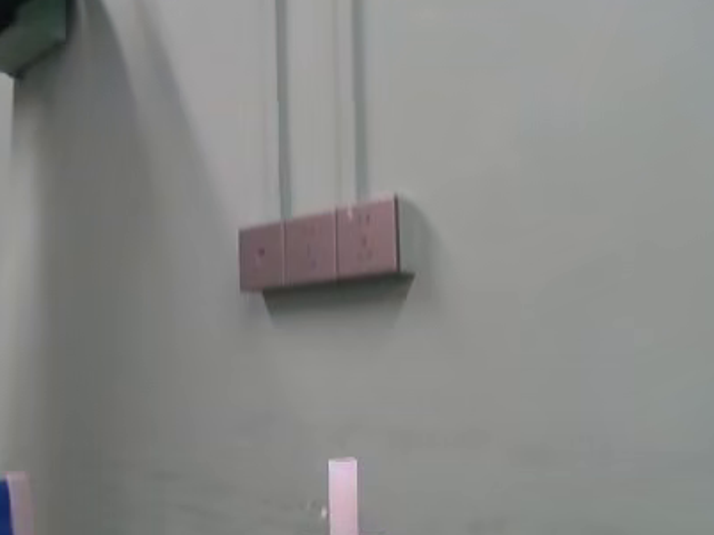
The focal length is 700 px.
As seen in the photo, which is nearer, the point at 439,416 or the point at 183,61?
the point at 439,416

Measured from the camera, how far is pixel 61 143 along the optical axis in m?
1.364

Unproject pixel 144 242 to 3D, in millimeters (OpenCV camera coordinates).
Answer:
(-357, -42, 1155)

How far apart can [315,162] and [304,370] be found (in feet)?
0.894

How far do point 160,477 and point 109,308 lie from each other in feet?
1.052

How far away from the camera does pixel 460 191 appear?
788 millimetres

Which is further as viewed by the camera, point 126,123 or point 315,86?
point 126,123

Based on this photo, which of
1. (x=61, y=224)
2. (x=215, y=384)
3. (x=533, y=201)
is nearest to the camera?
(x=533, y=201)

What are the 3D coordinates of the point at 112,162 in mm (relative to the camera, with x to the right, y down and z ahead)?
(-440, -188, 1239)

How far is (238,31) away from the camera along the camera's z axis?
3.437ft

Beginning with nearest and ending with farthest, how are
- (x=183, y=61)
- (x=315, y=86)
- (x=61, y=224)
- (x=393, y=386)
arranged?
1. (x=393, y=386)
2. (x=315, y=86)
3. (x=183, y=61)
4. (x=61, y=224)

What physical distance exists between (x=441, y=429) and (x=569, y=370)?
0.159 metres

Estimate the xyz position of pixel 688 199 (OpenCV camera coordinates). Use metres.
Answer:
(0.291, -0.059, 0.645)

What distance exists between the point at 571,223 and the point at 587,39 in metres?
0.180

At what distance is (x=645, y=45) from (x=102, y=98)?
954 mm

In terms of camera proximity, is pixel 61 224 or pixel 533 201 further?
pixel 61 224

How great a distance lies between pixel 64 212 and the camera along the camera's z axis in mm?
1334

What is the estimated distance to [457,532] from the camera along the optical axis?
2.455 ft

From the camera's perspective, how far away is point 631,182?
67.7cm

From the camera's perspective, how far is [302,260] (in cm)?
87.6

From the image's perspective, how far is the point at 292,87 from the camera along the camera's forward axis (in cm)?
96.6

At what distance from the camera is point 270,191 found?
97.7 centimetres

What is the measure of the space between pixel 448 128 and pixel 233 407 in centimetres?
48.8
